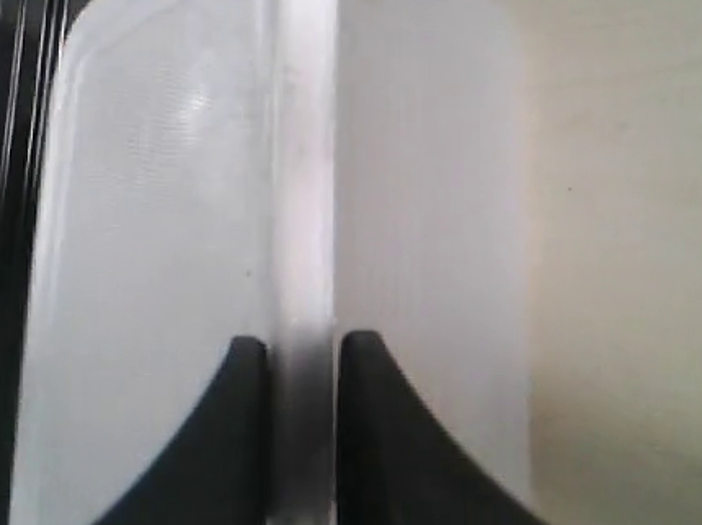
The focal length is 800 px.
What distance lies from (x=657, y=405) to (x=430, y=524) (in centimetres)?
8.1

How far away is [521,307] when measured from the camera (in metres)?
0.17

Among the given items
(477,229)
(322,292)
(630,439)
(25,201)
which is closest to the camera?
(322,292)

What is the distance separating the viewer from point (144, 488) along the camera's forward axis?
0.08m

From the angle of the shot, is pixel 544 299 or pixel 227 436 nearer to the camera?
pixel 227 436

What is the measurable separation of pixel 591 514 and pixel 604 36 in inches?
3.43

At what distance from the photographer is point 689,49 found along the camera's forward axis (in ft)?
0.45

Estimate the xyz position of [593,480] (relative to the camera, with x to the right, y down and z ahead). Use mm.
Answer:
(43, 39, 153)

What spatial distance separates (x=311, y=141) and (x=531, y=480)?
8.2 cm

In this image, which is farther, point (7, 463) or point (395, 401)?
point (7, 463)

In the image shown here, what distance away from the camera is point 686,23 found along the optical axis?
137 millimetres

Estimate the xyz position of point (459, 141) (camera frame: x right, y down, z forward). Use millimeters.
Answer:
(25, -27, 181)

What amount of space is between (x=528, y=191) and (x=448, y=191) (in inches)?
0.78

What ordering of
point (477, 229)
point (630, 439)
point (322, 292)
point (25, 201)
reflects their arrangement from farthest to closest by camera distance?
point (25, 201) > point (477, 229) > point (630, 439) > point (322, 292)

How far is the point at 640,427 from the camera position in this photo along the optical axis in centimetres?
14.4

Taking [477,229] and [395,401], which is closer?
[395,401]

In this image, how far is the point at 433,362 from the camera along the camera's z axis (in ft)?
0.57

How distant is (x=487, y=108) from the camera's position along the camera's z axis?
177 millimetres

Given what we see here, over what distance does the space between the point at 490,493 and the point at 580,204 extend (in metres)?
0.09

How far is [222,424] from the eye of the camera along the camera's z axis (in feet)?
0.30

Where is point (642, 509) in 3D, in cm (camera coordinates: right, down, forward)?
(4.8, 4.1, 14.4)

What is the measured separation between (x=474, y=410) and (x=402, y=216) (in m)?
0.04

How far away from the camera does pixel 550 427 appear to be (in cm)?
16.2
